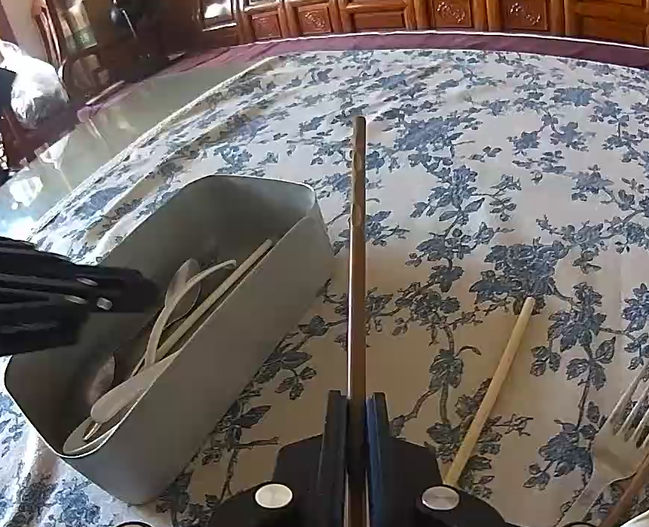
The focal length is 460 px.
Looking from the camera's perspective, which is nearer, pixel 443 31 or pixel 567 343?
pixel 567 343

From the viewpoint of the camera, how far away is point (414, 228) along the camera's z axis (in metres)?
0.313

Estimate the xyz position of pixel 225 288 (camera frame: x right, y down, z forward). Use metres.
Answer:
(-0.067, 0.016, 0.302)

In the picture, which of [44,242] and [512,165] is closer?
[512,165]

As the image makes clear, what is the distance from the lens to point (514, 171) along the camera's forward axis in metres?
0.336

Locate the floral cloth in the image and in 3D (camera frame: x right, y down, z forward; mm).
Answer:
(618, 211), at (208, -41, 277)

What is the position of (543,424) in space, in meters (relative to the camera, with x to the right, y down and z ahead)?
(0.099, 0.073, 0.182)

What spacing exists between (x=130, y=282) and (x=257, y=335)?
7.4 centimetres

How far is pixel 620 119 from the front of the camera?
37.7 centimetres

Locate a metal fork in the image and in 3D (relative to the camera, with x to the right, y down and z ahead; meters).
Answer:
(630,433), at (0.139, 0.076, 0.164)

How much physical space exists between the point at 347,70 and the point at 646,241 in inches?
19.11

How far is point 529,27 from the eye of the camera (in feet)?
3.401

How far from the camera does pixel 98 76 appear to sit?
5.283 ft

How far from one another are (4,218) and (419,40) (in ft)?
3.450

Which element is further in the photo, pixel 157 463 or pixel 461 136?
pixel 461 136

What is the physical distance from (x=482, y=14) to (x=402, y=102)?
87.9 centimetres

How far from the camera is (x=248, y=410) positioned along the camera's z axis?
0.230m

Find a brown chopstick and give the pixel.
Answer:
[356, 255]

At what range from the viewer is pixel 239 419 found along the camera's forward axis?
22.7 cm

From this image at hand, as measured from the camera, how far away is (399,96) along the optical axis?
50.8 centimetres
